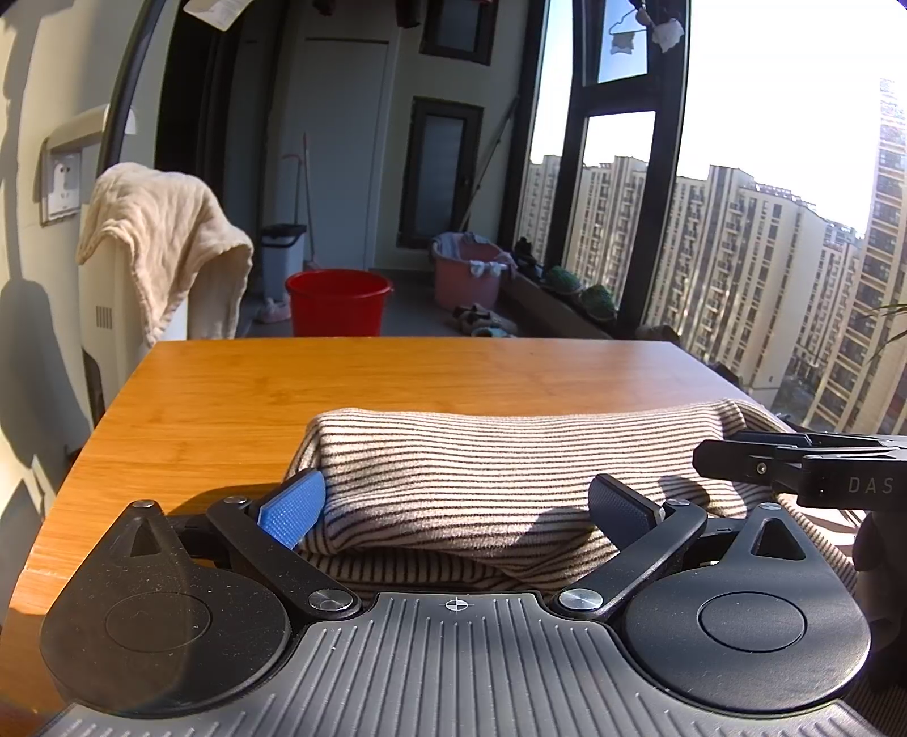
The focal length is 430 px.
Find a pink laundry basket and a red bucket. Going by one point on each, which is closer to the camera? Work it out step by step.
Pink laundry basket: at (468, 276), depth ≈ 204.5 cm
Red bucket: at (339, 302), depth ≈ 118.5 cm
Compare the depths: 118.5 < 204.5
Answer: red bucket
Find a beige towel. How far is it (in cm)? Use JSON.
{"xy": [165, 238], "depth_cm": 32.5}
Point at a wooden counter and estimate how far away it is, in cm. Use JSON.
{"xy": [397, 386], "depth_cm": 31.8}
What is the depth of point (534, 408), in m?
0.314
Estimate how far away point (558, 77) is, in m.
1.987
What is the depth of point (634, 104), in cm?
132.4
